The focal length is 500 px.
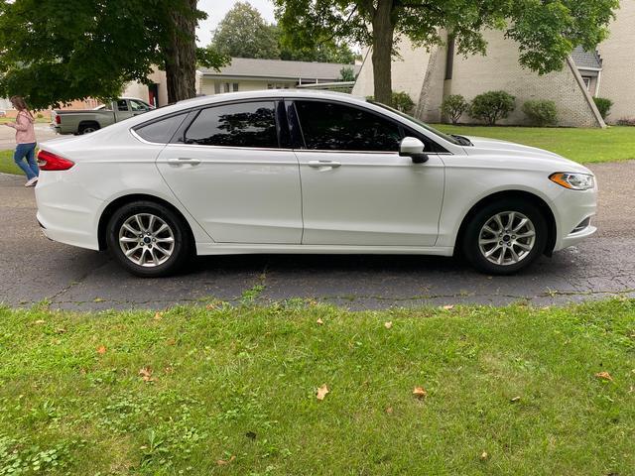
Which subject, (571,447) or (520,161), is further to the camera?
(520,161)

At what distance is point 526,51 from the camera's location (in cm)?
2508

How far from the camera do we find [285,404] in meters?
2.75

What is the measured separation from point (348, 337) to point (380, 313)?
52 centimetres

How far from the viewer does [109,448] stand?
7.97 ft

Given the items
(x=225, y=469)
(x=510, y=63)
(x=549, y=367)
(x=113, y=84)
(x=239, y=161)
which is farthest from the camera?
(x=510, y=63)

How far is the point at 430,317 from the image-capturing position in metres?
3.80

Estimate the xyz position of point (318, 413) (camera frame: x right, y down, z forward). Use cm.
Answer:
(1, 93, 267)

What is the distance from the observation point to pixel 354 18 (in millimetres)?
21359

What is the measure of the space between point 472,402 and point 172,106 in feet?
12.2

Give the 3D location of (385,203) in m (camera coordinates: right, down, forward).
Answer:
(0.61, -0.31, 4.54)

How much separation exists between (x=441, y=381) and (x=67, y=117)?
2254 centimetres

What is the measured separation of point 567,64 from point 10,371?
27723 millimetres

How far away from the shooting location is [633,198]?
8.22 m

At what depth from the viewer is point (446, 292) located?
4398mm

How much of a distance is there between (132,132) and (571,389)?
4103 mm

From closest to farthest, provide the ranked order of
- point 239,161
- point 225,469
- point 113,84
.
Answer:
point 225,469
point 239,161
point 113,84

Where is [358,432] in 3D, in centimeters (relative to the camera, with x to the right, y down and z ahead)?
(21, 98, 253)

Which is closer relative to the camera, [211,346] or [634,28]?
[211,346]

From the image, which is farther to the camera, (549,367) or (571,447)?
(549,367)

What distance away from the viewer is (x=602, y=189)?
29.6 feet

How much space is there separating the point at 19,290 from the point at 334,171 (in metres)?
2.99

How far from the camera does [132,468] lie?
2.31 meters
